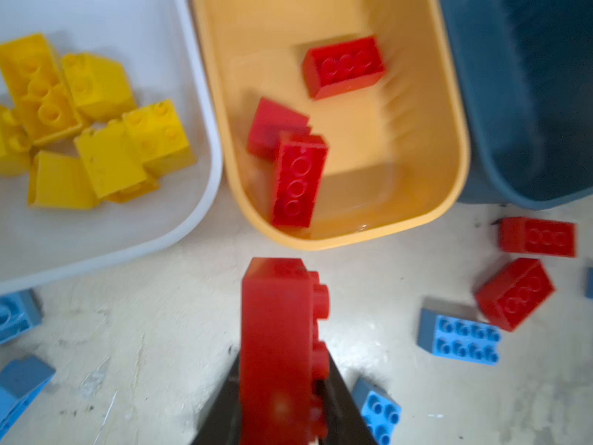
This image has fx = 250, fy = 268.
Operator: In this picture, how far from the camera is the point at [18, 178]? Reply in plain English.
Robot: It's about 0.163 m away.
Operator: Which is at less depth: the point at [517, 357] or the point at [124, 216]? Reply in plain English.
Robot: Looks like the point at [124, 216].
Operator: In this picture, how far from the camera is the point at [450, 402]? Reply in plain English.
Robot: I'd estimate 0.235 m.
Operator: How far away from the viewer does the point at [345, 33] sit? Reply in plain English.
Robot: I'd say 0.221 m.
Operator: From the camera, how far is the point at [281, 89]? Reply in plain English.
Robot: Maybe 0.204 m.
Operator: Find the distance between the point at [386, 184] and the camera. Reply in plain English.
Robot: Its depth is about 0.225 m.
